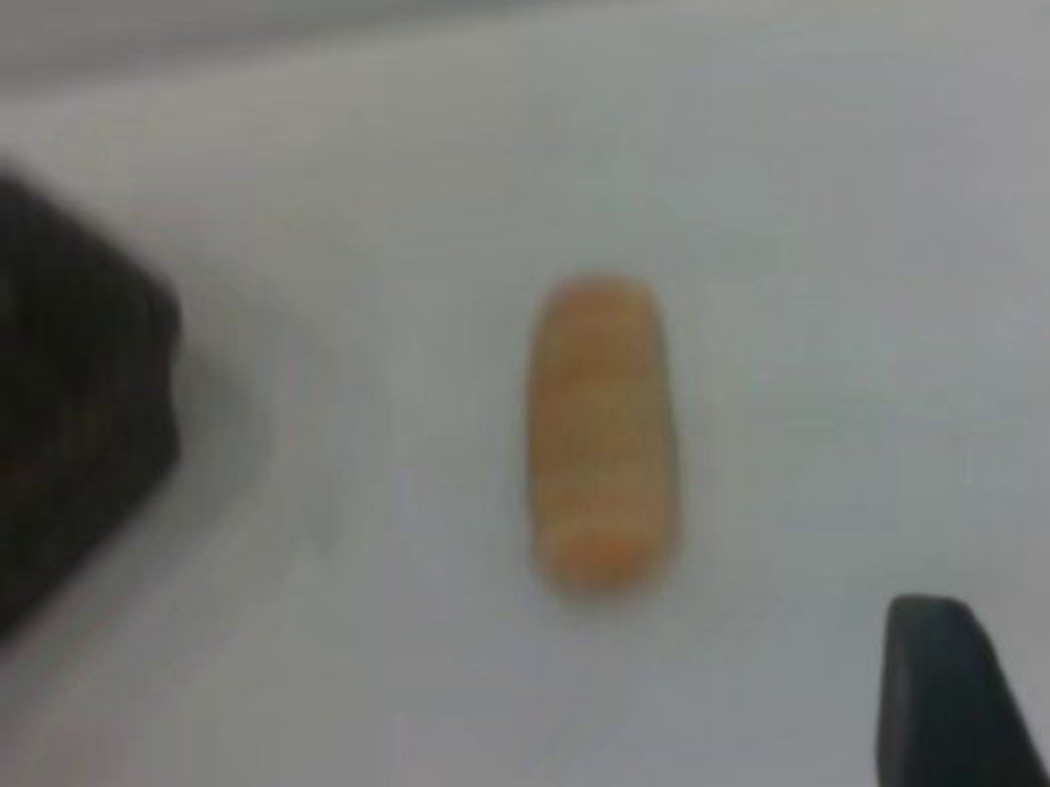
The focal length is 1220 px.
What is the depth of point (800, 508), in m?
0.508
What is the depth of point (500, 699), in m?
0.485
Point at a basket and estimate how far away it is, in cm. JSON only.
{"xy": [71, 412], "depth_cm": 51.2}
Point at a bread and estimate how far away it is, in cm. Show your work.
Position in the image: (599, 428)
Opposite edges: (528, 438), (676, 431)
Span in pixels = √((676 − 528)² + (438 − 431)²) = 148 px
Physical span ≈ 6.3 cm
Distance = focal length × physical span ÷ span in pixels = 1220 × 6.3 ÷ 148 = 51.9 cm
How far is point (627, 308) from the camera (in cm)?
53.9
